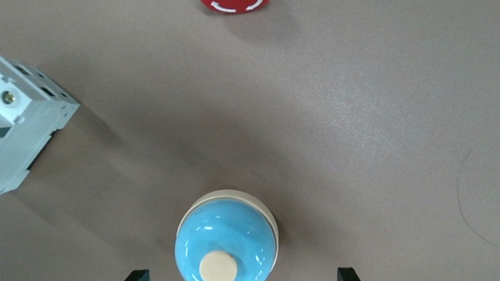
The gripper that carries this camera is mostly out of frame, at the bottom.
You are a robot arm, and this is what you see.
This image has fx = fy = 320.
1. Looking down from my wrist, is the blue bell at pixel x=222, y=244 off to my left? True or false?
true
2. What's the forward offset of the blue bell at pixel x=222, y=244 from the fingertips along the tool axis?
Approximately 0.6 centimetres.
